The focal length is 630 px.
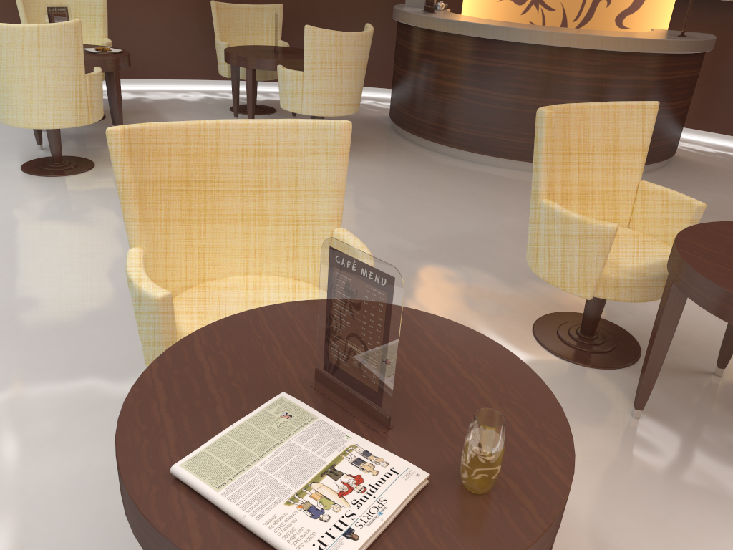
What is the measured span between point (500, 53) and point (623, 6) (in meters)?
3.36

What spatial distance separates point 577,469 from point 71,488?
1605 millimetres

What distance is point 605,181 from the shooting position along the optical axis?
9.47ft

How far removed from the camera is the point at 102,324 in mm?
2712

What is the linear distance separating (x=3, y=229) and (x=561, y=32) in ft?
13.0

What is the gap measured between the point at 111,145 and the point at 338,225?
0.73m

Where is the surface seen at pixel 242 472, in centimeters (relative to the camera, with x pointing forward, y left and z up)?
(104, 20, -32)

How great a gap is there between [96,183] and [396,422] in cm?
368

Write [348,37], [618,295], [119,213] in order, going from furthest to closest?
[348,37] > [119,213] > [618,295]

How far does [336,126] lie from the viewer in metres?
1.99

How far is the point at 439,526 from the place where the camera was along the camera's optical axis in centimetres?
101

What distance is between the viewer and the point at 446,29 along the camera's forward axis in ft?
16.7

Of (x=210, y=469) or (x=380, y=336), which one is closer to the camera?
(x=210, y=469)

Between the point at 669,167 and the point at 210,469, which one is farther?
the point at 669,167

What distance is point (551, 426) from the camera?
4.10ft

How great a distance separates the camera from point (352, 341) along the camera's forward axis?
1208 mm

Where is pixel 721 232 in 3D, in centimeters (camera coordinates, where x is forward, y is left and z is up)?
(232, -129, 16)

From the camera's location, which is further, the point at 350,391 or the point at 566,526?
the point at 566,526

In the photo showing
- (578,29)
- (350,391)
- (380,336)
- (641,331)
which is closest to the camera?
(380,336)

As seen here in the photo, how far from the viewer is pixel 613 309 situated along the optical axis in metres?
3.18

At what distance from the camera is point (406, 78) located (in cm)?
573

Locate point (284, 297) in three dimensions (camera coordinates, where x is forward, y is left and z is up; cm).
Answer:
(209, 27, -7)

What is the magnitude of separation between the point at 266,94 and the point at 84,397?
18.5 ft
